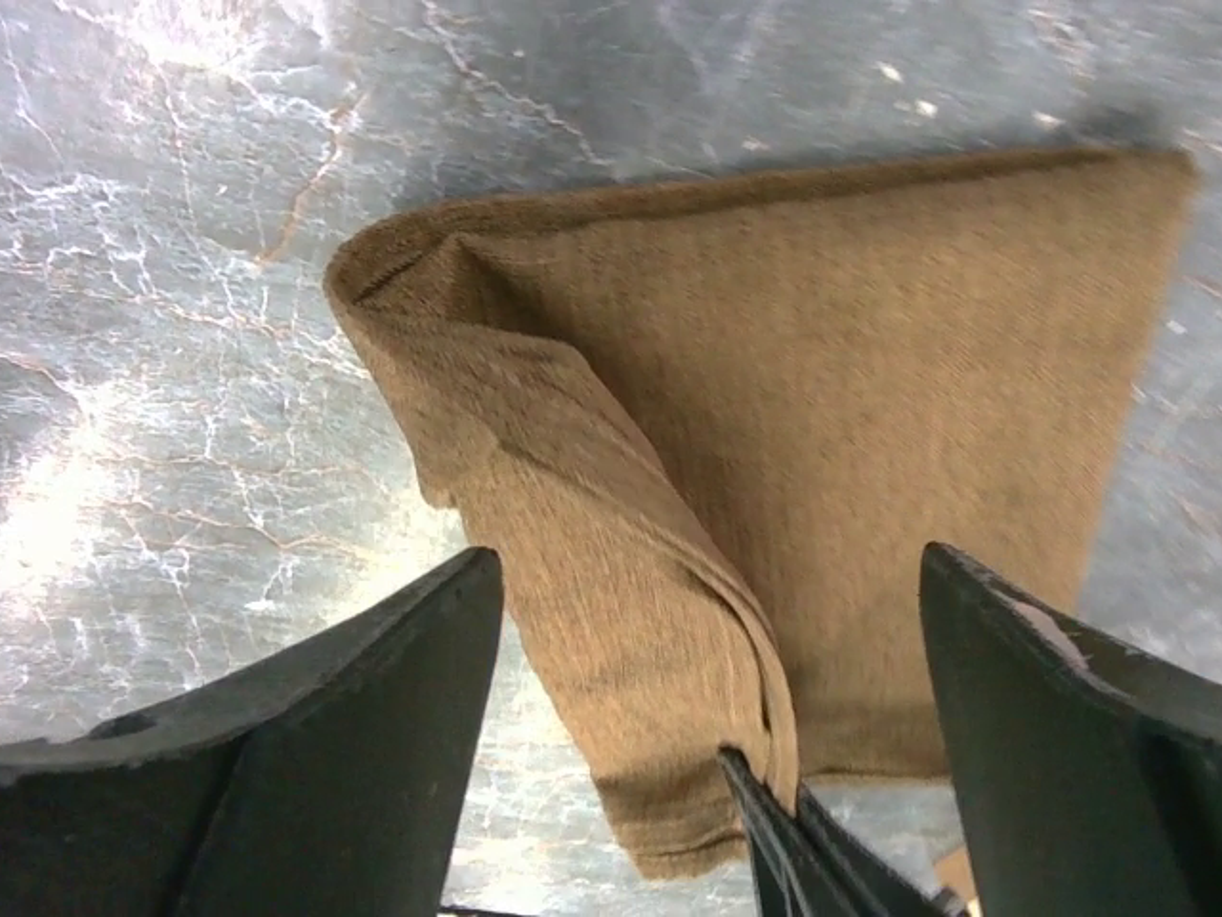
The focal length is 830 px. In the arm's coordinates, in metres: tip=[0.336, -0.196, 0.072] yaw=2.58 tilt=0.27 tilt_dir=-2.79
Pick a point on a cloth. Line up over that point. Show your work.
Cloth: pixel (753, 381)
Going straight down, the gripper lands at: (670, 406)
Gap right in the image ≈ 0.019 m
Gap up in the image ≈ 0.005 m
Image right, in the arm's axes = (cos(yaw), sin(yaw)) = (cos(2.58), sin(2.58)) = (-0.846, 0.533)
Image up, in the arm's axes = (-sin(yaw), cos(yaw)) = (-0.533, -0.846)
Move = gap right · image right + gap up · image up = 0.019 · (-0.846, 0.533) + 0.005 · (-0.533, -0.846) = (-0.019, 0.006) m
Target = tip + move = (0.336, -0.196) + (-0.019, 0.006) = (0.317, -0.190) m
Distance to move = √((-0.019)² + 0.006²) = 0.01992 m
Already lined up (within 0.02 m)? 0.01992 < 0.02, so yes
